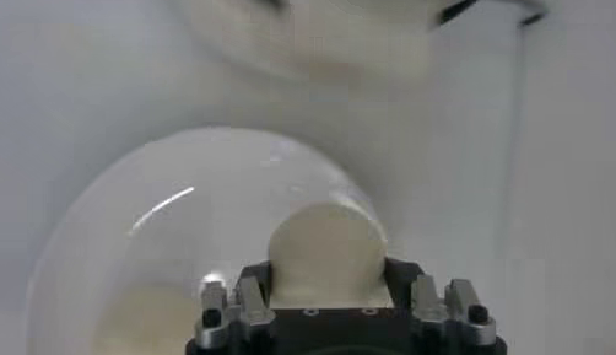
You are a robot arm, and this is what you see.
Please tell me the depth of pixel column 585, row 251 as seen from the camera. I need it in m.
About 0.488 meters
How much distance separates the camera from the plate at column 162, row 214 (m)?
About 0.343 meters
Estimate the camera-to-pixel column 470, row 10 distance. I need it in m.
About 0.454 meters
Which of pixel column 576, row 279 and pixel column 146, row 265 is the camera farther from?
Pixel column 576, row 279
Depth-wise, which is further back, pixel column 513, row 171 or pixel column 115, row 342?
Pixel column 513, row 171
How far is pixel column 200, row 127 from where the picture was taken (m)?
About 0.367 meters
